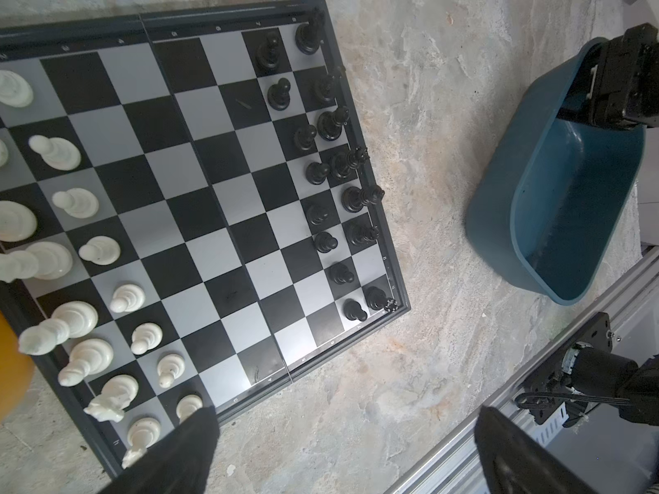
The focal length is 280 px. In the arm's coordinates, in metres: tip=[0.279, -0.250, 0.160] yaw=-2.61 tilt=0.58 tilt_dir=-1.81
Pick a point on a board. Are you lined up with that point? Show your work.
Board: at (205, 214)
Going straight down, the gripper lands at: (271, 324)
Gap right in the image ~ -0.045 m
Gap up in the image ~ 0.076 m
Image right, in the arm's axes = (cos(yaw), sin(yaw)) = (cos(-2.61), sin(-2.61)) = (-0.862, -0.507)
Image up, in the arm's axes = (-sin(yaw), cos(yaw)) = (0.507, -0.862)
Move = gap right * image right + gap up * image up = -0.045 * (-0.862, -0.507) + 0.076 * (0.507, -0.862) = (0.077, -0.043) m
New position = tip + move = (0.279, -0.250) + (0.077, -0.043) = (0.356, -0.293) m
Length of the move = sqrt(0.077**2 + (-0.043)**2) = 0.088 m
Lined up (within 0.02 m)? 0.088 >= 0.02, so no
